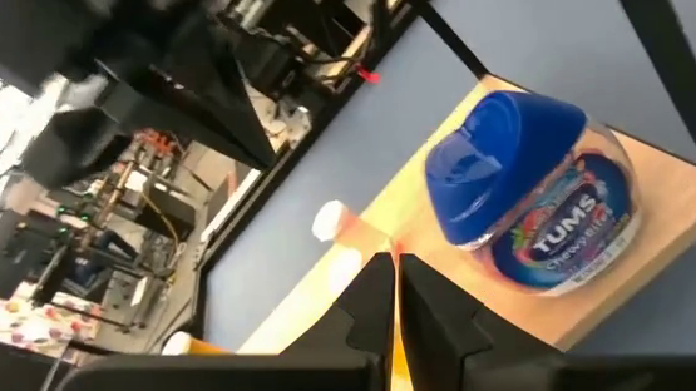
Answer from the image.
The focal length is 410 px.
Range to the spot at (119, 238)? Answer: ~3.991 m
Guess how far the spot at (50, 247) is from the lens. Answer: ~3.492 m
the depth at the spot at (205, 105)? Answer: ~0.224 m
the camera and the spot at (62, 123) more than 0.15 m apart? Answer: yes
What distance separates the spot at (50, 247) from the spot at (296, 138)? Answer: ~3.776 m
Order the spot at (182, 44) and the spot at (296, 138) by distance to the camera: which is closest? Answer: the spot at (182, 44)
